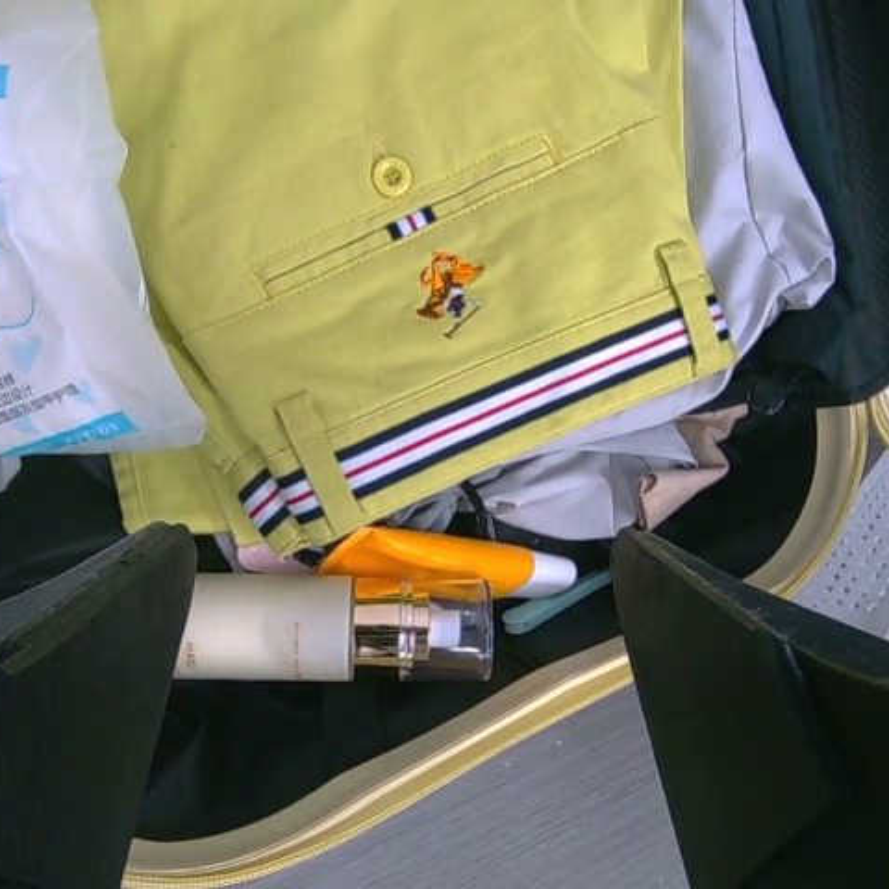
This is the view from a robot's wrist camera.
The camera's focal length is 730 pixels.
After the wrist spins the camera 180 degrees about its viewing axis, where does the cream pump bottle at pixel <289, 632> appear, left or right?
Right
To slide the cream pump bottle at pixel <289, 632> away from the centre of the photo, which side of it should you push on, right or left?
Right
